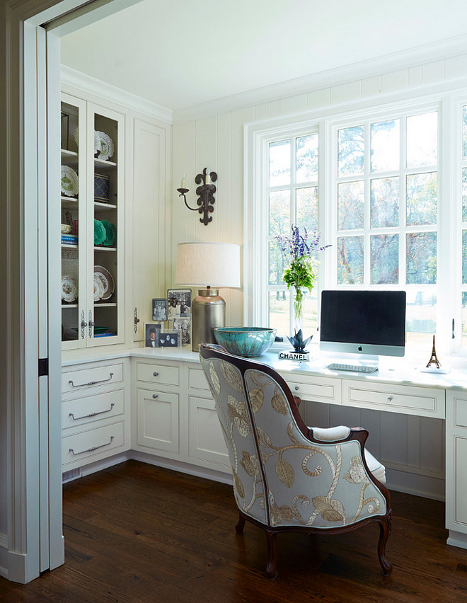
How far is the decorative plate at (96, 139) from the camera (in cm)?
340.2
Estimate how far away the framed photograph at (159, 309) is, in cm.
376.8
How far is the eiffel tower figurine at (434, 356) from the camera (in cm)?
266.6
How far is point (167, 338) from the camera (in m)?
3.658
